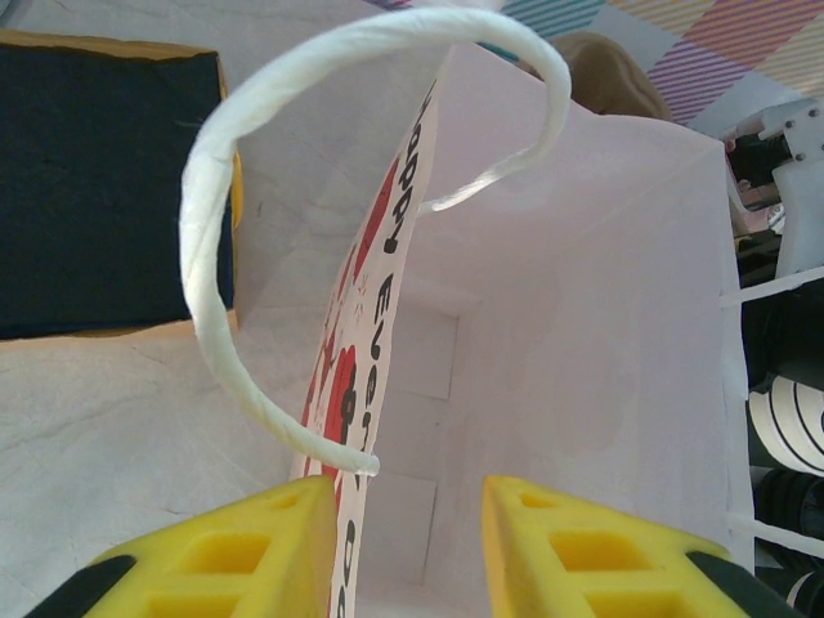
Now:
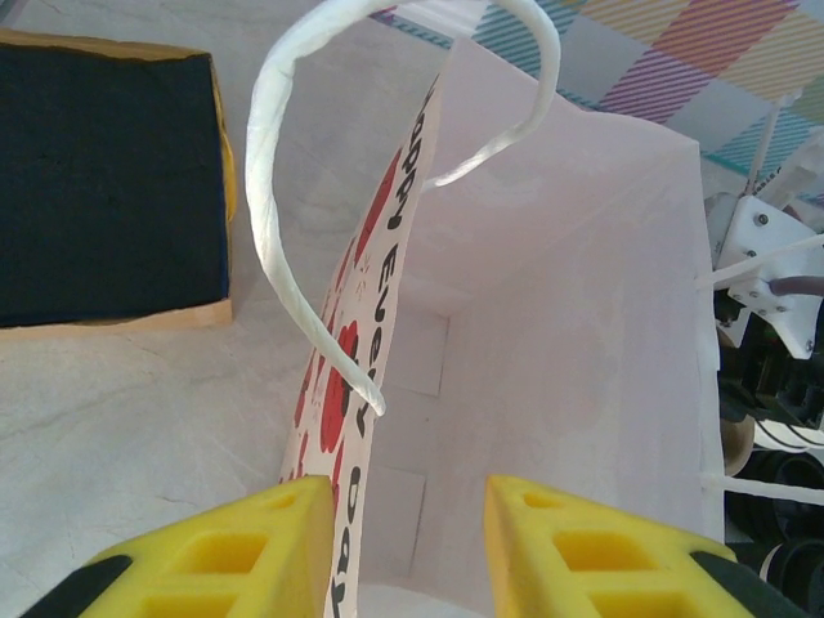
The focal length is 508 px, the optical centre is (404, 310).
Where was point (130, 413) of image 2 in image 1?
[135, 424]
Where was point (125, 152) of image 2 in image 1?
[129, 156]
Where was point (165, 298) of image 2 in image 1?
[168, 308]
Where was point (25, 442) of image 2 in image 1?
[29, 452]
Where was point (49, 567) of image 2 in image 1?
[53, 579]
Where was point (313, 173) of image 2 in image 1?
[323, 174]
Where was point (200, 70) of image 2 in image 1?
[207, 69]
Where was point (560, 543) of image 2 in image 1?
on the gripper
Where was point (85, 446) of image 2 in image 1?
[89, 456]
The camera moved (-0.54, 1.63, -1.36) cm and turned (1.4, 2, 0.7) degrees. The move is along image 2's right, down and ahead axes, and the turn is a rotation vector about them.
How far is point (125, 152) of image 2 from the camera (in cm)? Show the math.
Same point in image 1: (129, 156)
Lens distortion: small
Corrected for the turn = (129, 156) rotated by (-1.4, -2, -0.7) degrees = (106, 170)
Shift in x = 106 − 125 = -19 px
Pixels from centre = 106 − 404 = -298 px
Depth = (focal length × move right − pixels from centre × move ahead) / shift = (508 × (-0.54) − (-298) × (-1.36)) / (-19) = (-274.32 − 405.28) / (-19) = -679.6 / (-19) = 35.8 cm
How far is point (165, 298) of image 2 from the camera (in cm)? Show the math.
Same point in image 1: (168, 308)
Lens distortion: small
Corrected for the turn = (168, 308) rotated by (-1.4, -2, -0.7) degrees = (146, 324)
Shift in y = 324 − 298 = 26 px
Pixels from centre = 324 − 310 = 14 px
Depth = (focal length × move down − pixels from centre × move ahead) / shift = (508 × 1.63 − 14 × (-1.36)) / 26 = (828.04 − (-19.04)) / 26 = 847.08 / 26 = 32.6 cm
